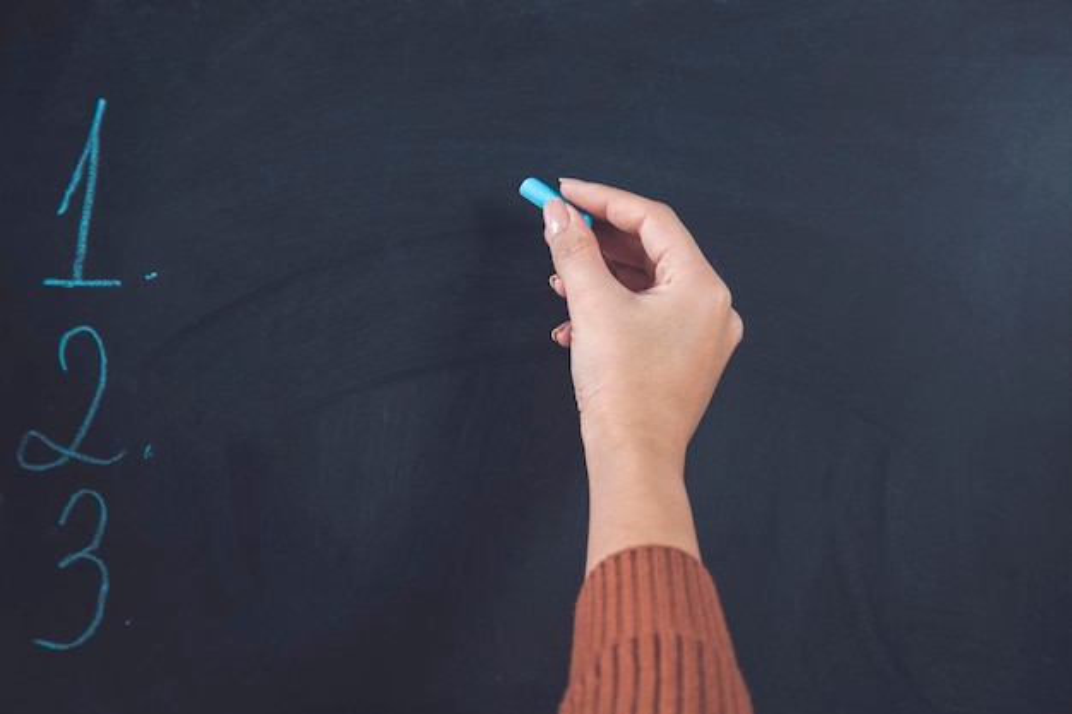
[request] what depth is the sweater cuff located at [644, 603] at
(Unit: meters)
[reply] roughly 0.548 meters
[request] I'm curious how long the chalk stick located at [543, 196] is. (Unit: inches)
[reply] roughly 1.8 inches
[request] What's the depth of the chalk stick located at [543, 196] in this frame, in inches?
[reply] roughly 26.0 inches
